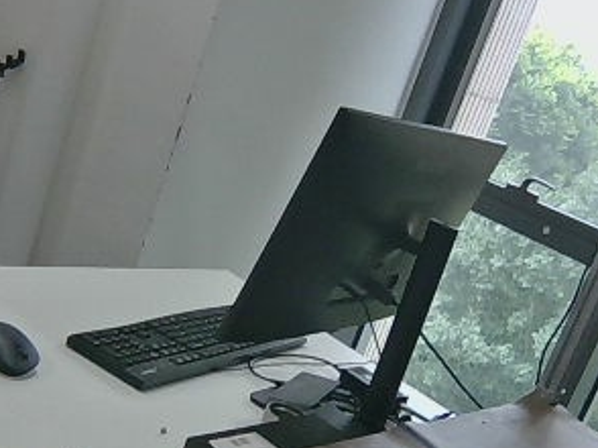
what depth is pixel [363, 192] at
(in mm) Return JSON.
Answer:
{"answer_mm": 1176}
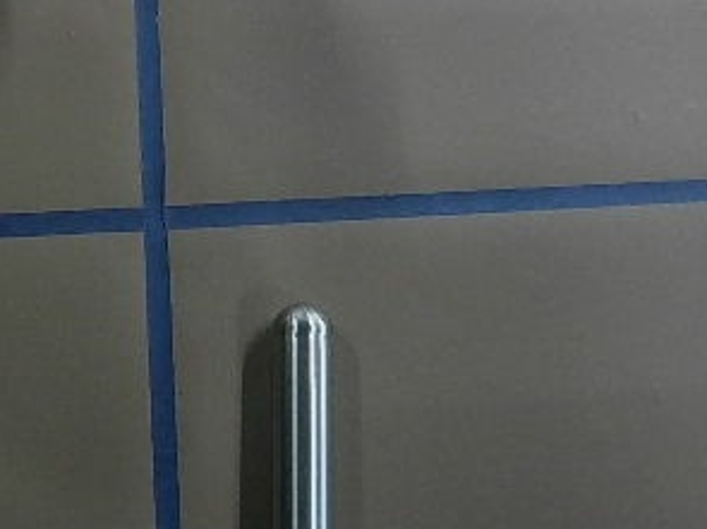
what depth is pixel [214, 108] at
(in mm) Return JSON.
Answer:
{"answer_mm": 457}
